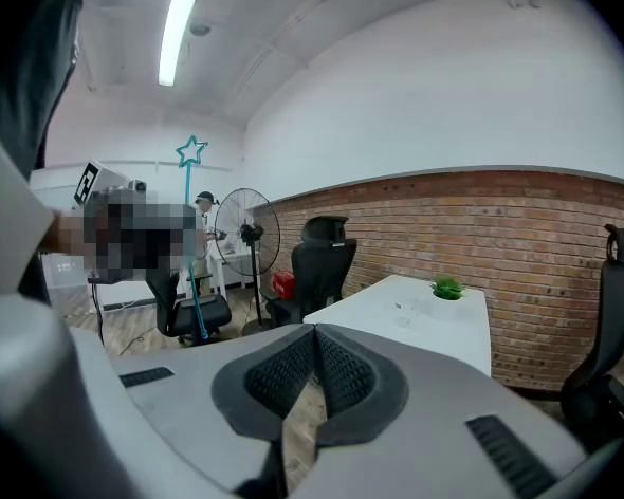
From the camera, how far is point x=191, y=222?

0.16 meters.

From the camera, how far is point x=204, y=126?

2.20 meters.

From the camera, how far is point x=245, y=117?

2.50 meters.

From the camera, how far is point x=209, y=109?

2.07 meters.

